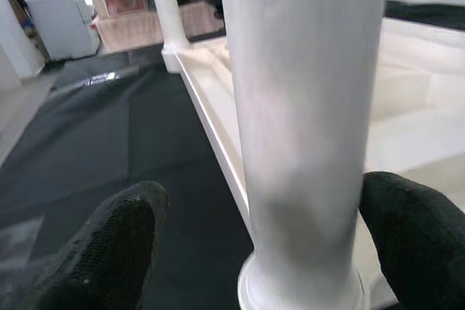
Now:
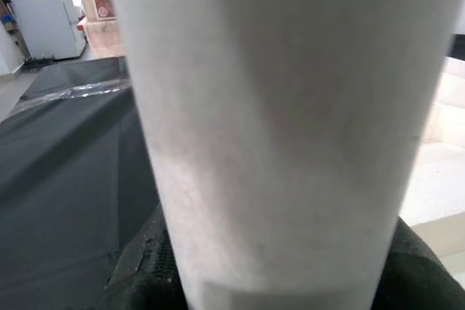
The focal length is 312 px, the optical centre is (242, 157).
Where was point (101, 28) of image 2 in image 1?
[112, 25]
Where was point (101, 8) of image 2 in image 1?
[110, 6]
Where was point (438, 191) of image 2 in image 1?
hidden
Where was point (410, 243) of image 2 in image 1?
on the gripper
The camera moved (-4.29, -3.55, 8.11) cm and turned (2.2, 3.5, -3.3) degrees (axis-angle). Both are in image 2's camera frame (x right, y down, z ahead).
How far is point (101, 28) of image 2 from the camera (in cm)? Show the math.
Same point in image 1: (112, 25)
Lens distortion: small
With the camera's turn undone = (112, 25) rotated by (-2.2, -3.5, 3.3) degrees = (99, 28)
Shift in x = 99 - 101 = -2 px, too small to triangulate
Estimated depth: about 122.7 cm
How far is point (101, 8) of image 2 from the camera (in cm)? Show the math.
Same point in image 1: (110, 6)
Lens distortion: small
With the camera's turn undone = (110, 6) rotated by (-2.2, -3.5, 3.3) degrees = (98, 9)
Shift in x = 98 - 101 = -3 px, too small to triangulate
Estimated depth: about 120.3 cm
